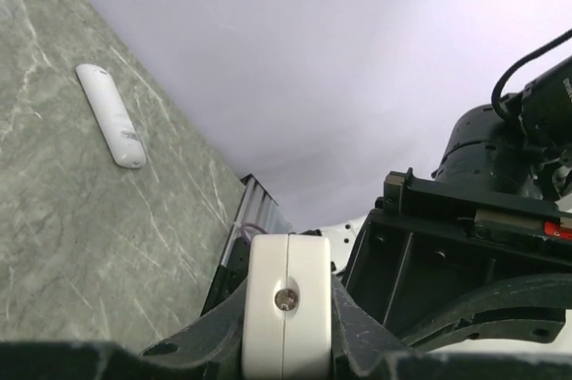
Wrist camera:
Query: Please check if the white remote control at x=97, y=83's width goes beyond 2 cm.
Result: Yes.
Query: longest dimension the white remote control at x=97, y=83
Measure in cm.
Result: 14.5
